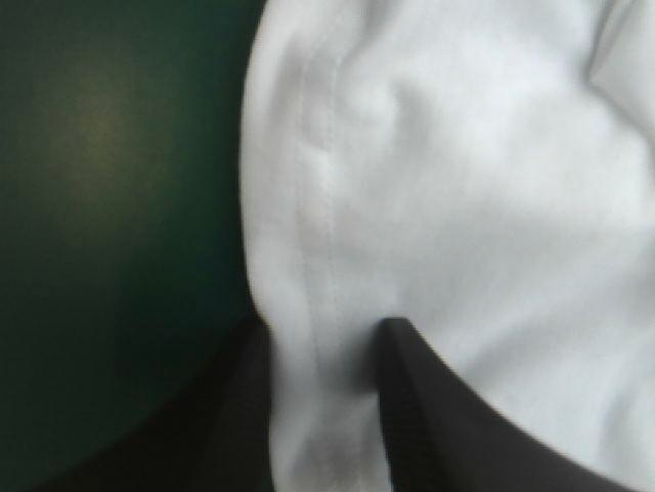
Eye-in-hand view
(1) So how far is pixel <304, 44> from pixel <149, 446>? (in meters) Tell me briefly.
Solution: The actual distance between pixel <304, 44> and pixel <149, 446> is close to 0.077 meters.
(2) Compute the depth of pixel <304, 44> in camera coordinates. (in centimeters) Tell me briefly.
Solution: In this image, the depth of pixel <304, 44> is roughly 10.3 centimeters.
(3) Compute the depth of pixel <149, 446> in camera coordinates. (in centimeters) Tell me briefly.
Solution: Relative to the camera, pixel <149, 446> sits at a depth of 6.8 centimeters.
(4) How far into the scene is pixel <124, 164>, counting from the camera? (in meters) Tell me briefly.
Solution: Relative to the camera, pixel <124, 164> sits at a depth of 0.111 meters.
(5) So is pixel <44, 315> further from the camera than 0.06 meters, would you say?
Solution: Yes
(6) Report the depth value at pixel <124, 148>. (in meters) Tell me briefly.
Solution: From where the picture was taken, pixel <124, 148> is about 0.110 meters away.
